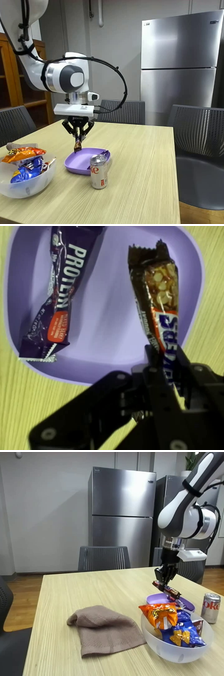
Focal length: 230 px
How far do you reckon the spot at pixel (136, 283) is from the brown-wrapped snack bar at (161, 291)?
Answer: 0.6 inches.
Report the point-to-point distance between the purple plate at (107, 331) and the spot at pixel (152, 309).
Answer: 5.5 inches.
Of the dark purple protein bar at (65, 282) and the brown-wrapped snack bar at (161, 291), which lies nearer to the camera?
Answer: The brown-wrapped snack bar.
